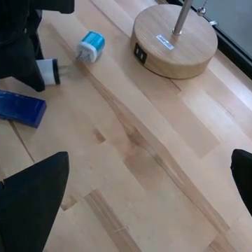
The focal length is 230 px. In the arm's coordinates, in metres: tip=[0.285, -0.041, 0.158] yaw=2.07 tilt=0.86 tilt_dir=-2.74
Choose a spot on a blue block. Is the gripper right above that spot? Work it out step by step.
Blue block: pixel (16, 107)
Going straight down, the gripper lands at: (126, 213)
Gap right in the picture: about -0.140 m
Gap up in the picture: about 0.116 m
Picture right, in the arm's axes = (cos(yaw), sin(yaw)) = (cos(2.07), sin(2.07)) = (-0.479, 0.878)
Picture up, in the arm's axes = (-sin(yaw), cos(yaw)) = (-0.878, -0.479)
Move = gap right * picture right + gap up * picture up = -0.140 * (-0.479, 0.878) + 0.116 * (-0.878, -0.479) = (-0.035, -0.178) m
Target = tip + move = (0.285, -0.041) + (-0.035, -0.178) = (0.250, -0.219) m
Length of the move = sqrt((-0.035)^2 + (-0.178)^2) = 0.181 m
Lined up (within 0.02 m)? 0.181 >= 0.02, so no
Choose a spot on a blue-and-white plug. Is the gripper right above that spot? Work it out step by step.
Blue-and-white plug: pixel (91, 48)
Going straight down, the gripper lands at: (126, 213)
Gap right in the picture: about -0.056 m
Gap up in the picture: about 0.216 m
Picture right, in the arm's axes = (cos(yaw), sin(yaw)) = (cos(2.07), sin(2.07)) = (-0.479, 0.878)
Picture up, in the arm's axes = (-sin(yaw), cos(yaw)) = (-0.878, -0.479)
Move = gap right * picture right + gap up * picture up = -0.056 * (-0.479, 0.878) + 0.216 * (-0.878, -0.479) = (-0.163, -0.153) m
Target = tip + move = (0.285, -0.041) + (-0.163, -0.153) = (0.122, -0.194) m
Length of the move = sqrt((-0.163)^2 + (-0.153)^2) = 0.224 m
Lined up (within 0.02 m)? 0.224 >= 0.02, so no
